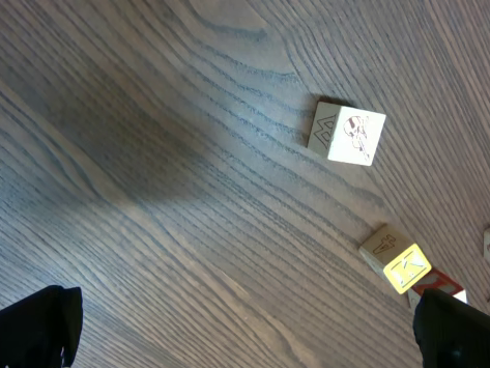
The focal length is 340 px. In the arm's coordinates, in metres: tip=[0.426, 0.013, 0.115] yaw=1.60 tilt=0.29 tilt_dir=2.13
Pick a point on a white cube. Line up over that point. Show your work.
White cube: pixel (345, 134)
Where the gripper would land: (184, 183)
Offset right in the image ≈ 0.086 m
Offset up in the image ≈ 0.034 m
Image right, in the arm's axes = (cos(yaw), sin(yaw)) = (cos(1.60), sin(1.60)) = (-0.029, 1.000)
Image up, in the arm's axes = (-sin(yaw), cos(yaw)) = (-1.000, -0.029)
Move = offset right × image right + offset up × image up = 0.086 × (-0.029, 1.000) + 0.034 × (-1.000, -0.029) = (-0.036, 0.085) m
New position = tip + move = (0.426, 0.013) + (-0.036, 0.085) = (0.390, 0.098) m
Distance to move = √((-0.036)² + 0.085²) = 0.092 m
Lined up already (within 0.02 m)? 0.092 ≥ 0.02, so no
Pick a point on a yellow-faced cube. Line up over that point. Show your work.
Yellow-faced cube: pixel (392, 253)
Where the gripper would land: (184, 183)
Offset right in the image ≈ 0.136 m
Offset up in the image ≈ -0.050 m
Image right, in the arm's axes = (cos(yaw), sin(yaw)) = (cos(1.60), sin(1.60)) = (-0.029, 1.000)
Image up, in the arm's axes = (-sin(yaw), cos(yaw)) = (-1.000, -0.029)
Move = offset right × image right + offset up × image up = 0.136 × (-0.029, 1.000) + (-0.050) × (-1.000, -0.029) = (0.046, 0.137) m
New position = tip + move = (0.426, 0.013) + (0.046, 0.137) = (0.472, 0.150) m
Distance to move = √(0.046² + 0.137²) = 0.145 m
Lined up already (within 0.02 m)? 0.145 ≥ 0.02, so no
